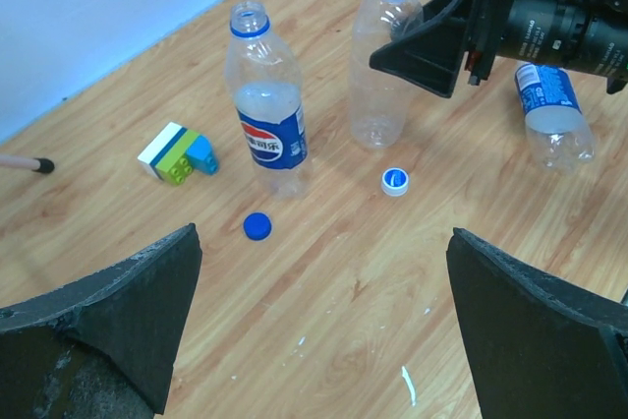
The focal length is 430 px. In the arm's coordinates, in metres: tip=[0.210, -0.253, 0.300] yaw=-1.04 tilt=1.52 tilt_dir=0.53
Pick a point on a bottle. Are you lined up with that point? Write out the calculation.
Bottle: pixel (263, 79)
Going straight down, the gripper lands at: (352, 392)
Gap right in the picture ~ -0.059 m
Gap up in the picture ~ 0.203 m
Picture right, in the arm's axes = (cos(yaw), sin(yaw)) = (cos(-1.04), sin(-1.04)) = (0.506, -0.862)
Picture up, in the arm's axes = (-sin(yaw), cos(yaw)) = (0.862, 0.506)
Move = gap right * picture right + gap up * picture up = -0.059 * (0.506, -0.862) + 0.203 * (0.862, 0.506) = (0.145, 0.154) m
New position = tip + move = (0.210, -0.253) + (0.145, 0.154) = (0.355, -0.099) m
Length of the move = sqrt(0.145**2 + 0.154**2) = 0.212 m
Lined up (within 0.02 m)? 0.212 >= 0.02, so no
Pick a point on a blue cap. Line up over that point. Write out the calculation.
Blue cap: pixel (257, 222)
Going straight down, the gripper lands at: (352, 392)
Gap right in the picture ~ -0.097 m
Gap up in the picture ~ 0.169 m
Picture right, in the arm's axes = (cos(yaw), sin(yaw)) = (cos(-1.04), sin(-1.04)) = (0.506, -0.862)
Picture up, in the arm's axes = (-sin(yaw), cos(yaw)) = (0.862, 0.506)
Move = gap right * picture right + gap up * picture up = -0.097 * (0.506, -0.862) + 0.169 * (0.862, 0.506) = (0.097, 0.169) m
New position = tip + move = (0.210, -0.253) + (0.097, 0.169) = (0.307, -0.084) m
Length of the move = sqrt(0.097**2 + 0.169**2) = 0.195 m
Lined up before the move (within 0.02 m)? 0.195 >= 0.02, so no
